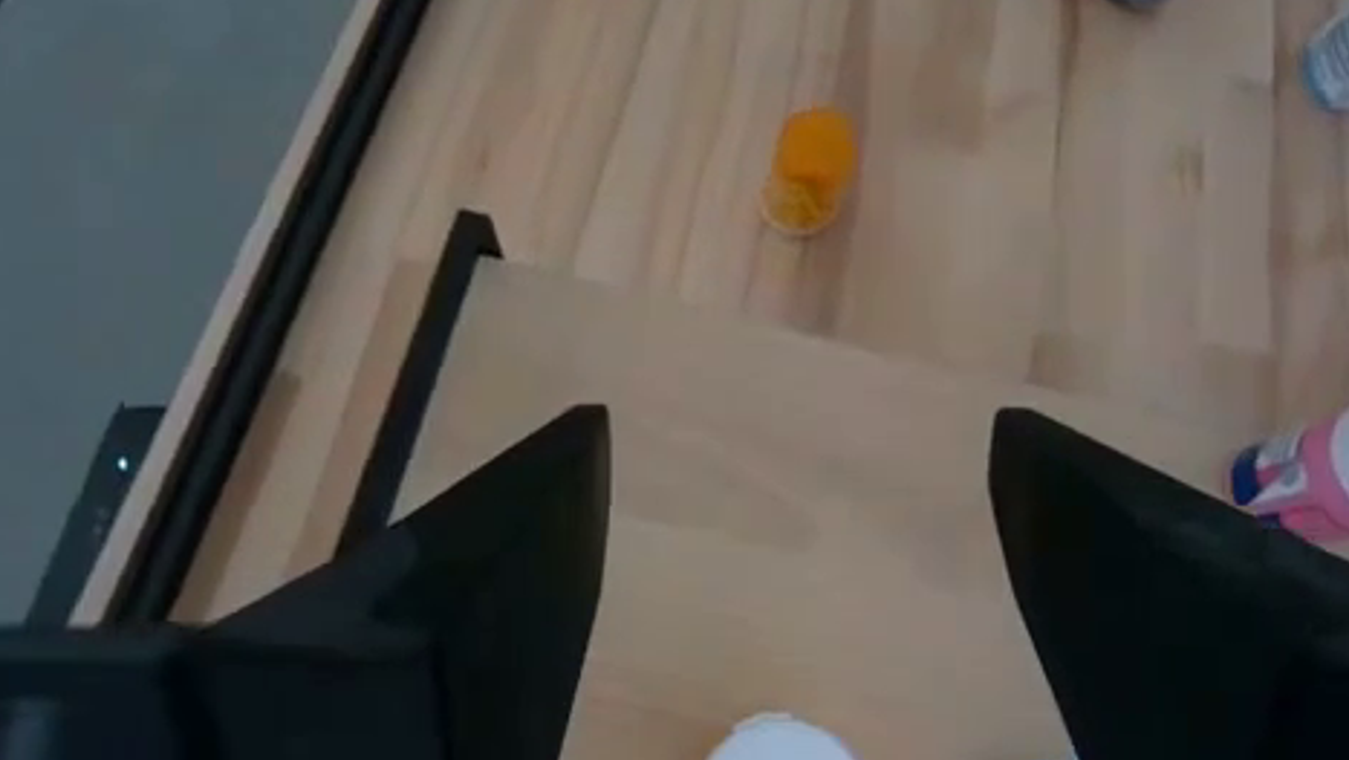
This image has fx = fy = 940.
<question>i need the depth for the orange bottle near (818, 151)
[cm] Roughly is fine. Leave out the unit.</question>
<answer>47</answer>
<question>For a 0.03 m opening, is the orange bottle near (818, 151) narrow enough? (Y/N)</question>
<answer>N.</answer>
